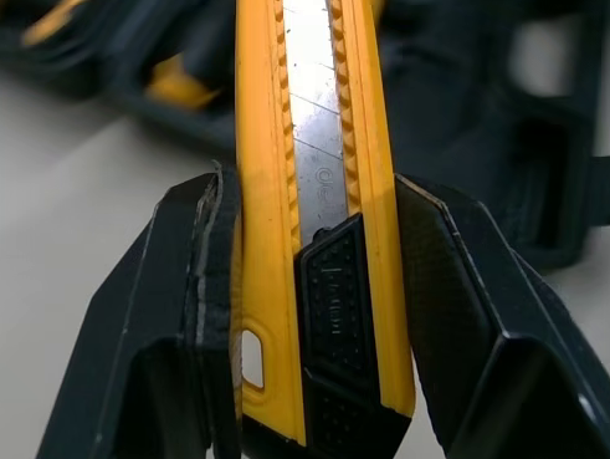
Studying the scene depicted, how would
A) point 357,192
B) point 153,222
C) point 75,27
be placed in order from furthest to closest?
point 75,27
point 357,192
point 153,222

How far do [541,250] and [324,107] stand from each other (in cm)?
12.8

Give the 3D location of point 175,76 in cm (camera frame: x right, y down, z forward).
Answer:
(-5.3, -6.3, 19.7)

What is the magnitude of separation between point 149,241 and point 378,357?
0.132ft

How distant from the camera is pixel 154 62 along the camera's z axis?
20.5cm

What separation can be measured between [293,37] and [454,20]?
169 mm

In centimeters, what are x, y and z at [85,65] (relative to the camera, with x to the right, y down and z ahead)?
(-9.2, -6.9, 19.9)

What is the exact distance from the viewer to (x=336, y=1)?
0.352 feet

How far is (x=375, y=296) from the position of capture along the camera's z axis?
0.269ft

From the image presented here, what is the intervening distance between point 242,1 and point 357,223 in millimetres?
59

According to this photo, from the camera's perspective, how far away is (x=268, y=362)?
3.16 inches

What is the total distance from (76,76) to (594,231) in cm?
22.3

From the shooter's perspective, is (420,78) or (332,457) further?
(420,78)

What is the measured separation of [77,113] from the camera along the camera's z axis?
214 mm

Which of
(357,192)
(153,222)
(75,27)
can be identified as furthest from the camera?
(75,27)

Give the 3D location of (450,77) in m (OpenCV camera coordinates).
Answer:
(0.068, -0.071, 0.231)

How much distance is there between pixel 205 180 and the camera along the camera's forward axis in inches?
3.27

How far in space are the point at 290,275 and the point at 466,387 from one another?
3.3 centimetres

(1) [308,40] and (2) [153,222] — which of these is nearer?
(2) [153,222]

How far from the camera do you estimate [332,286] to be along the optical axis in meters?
0.083

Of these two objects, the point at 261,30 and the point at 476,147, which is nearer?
the point at 261,30

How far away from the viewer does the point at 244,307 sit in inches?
3.26

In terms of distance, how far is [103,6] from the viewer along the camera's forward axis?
213mm
